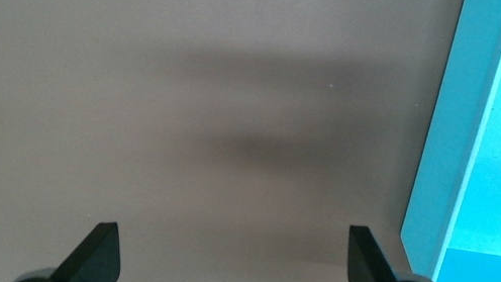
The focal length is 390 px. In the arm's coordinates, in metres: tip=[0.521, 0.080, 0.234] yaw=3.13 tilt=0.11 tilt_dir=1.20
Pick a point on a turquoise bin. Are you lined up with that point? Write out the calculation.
Turquoise bin: at (493, 227)
Going straight down, the gripper lands at: (258, 101)
Offset right in the picture ≈ 0.253 m
Offset up in the picture ≈ -0.143 m
Picture right, in the arm's axes = (cos(yaw), sin(yaw)) = (cos(3.13), sin(3.13)) = (-1.000, 0.012)
Picture up, in the arm's axes = (-sin(yaw), cos(yaw)) = (-0.012, -1.000)
Move = offset right × picture right + offset up × picture up = 0.253 × (-1.000, 0.012) + (-0.143) × (-0.012, -1.000) = (-0.251, 0.146) m
Goal = tip + move = (0.521, 0.080) + (-0.251, 0.146) = (0.270, 0.226) m
Distance to move = √((-0.251)² + 0.146²) = 0.290 m
Lined up (within 0.02 m)? 0.290 ≥ 0.02, so no
